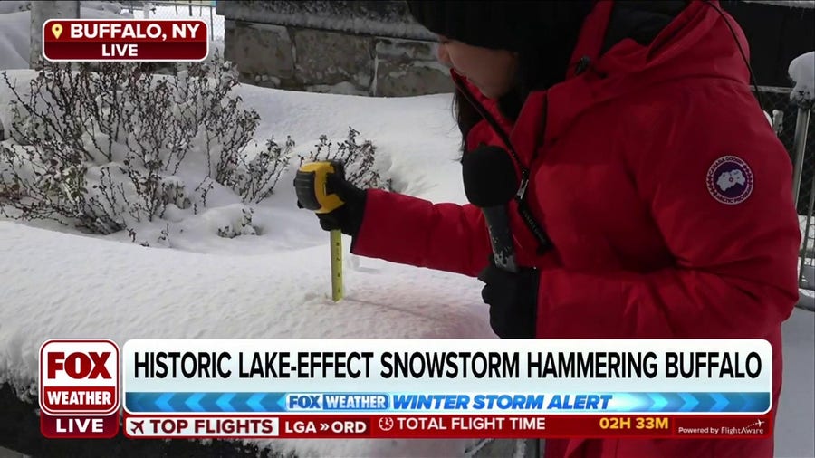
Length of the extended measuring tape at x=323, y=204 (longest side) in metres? 0.24 meters
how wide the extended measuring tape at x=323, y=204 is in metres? 0.07 meters
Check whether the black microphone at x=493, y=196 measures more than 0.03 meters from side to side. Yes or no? yes
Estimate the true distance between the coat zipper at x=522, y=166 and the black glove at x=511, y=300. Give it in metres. 0.21 meters
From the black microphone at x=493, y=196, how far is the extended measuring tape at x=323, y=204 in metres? 0.46 meters
